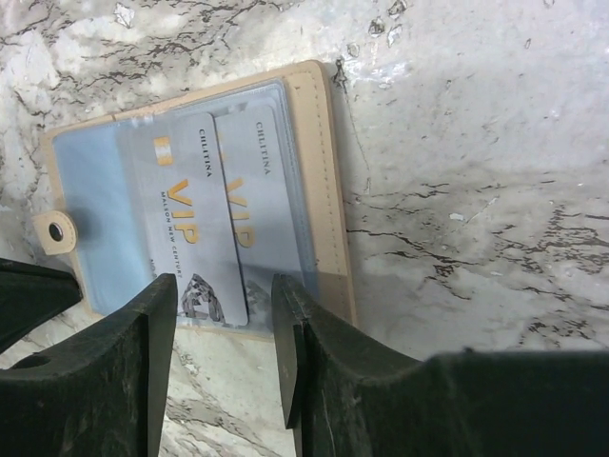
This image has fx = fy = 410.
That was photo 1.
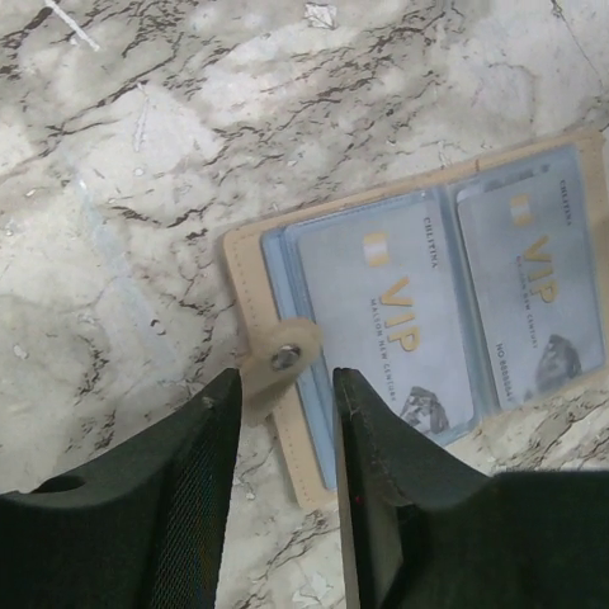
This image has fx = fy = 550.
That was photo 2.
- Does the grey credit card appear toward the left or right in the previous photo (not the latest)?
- Left.
